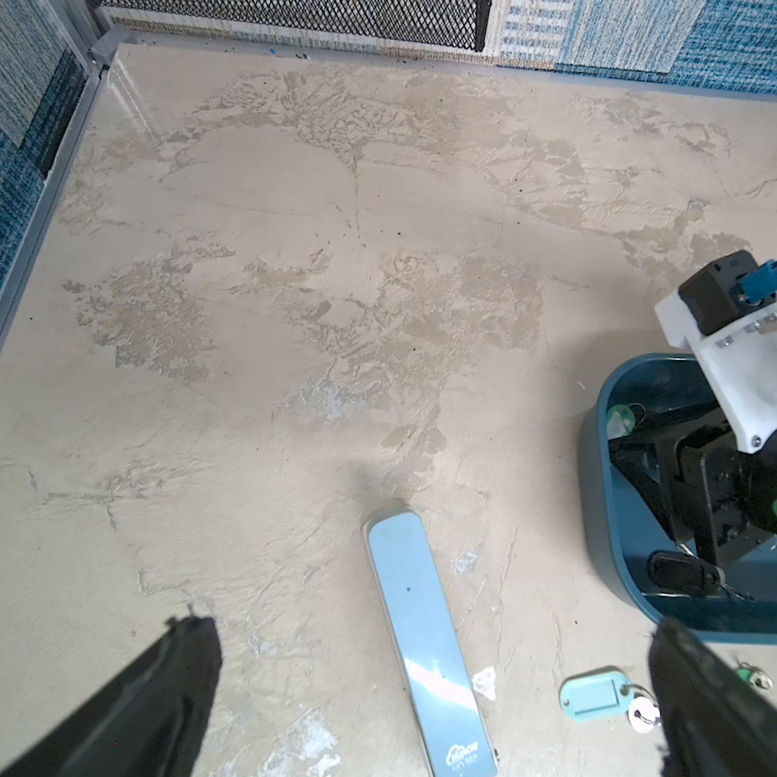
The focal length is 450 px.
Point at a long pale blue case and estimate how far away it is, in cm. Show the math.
Pixel: (460, 755)
Edge pixels: (401, 663), (457, 646)
Apparent size = √((457 − 401)² + (663 − 646)²) = 59 px
Real size ≈ 3.1 cm
Distance = focal length × real size ÷ apparent size = 450 × 3.1 ÷ 59 = 23.6 cm
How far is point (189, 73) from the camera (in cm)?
45.3
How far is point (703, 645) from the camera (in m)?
0.085
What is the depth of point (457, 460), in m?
0.337
